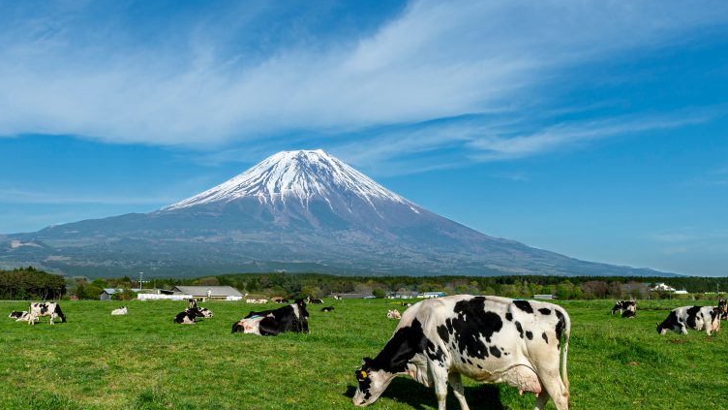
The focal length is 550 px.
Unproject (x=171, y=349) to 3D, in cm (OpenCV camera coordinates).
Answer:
(-555, 419, 1555)

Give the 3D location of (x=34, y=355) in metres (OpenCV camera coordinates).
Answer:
(-8.36, 3.83, 13.63)

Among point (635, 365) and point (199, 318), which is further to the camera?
point (199, 318)

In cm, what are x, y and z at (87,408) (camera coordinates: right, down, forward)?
(-512, 378, 991)

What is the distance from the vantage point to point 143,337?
61.8 feet

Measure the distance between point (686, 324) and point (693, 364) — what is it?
12220 millimetres

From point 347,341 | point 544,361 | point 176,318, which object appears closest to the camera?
point 544,361

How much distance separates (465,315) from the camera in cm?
1074

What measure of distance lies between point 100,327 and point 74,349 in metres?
13.2

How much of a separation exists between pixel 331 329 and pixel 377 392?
48.9 feet

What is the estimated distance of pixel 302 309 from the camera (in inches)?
985

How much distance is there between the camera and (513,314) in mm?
10298

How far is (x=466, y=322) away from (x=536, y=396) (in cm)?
222

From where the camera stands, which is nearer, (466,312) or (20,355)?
(466,312)

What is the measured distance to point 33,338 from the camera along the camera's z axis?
19130 mm

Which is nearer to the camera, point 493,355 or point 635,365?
point 493,355

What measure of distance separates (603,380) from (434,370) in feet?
19.2

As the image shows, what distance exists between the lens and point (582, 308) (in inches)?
1878

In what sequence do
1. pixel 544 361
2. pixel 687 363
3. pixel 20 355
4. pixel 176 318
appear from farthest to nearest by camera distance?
pixel 176 318 → pixel 687 363 → pixel 20 355 → pixel 544 361

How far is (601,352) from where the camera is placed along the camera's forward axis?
18.4m

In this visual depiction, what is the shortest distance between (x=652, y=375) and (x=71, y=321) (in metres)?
29.0

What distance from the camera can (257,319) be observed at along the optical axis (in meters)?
24.0

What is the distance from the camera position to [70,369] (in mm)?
12458
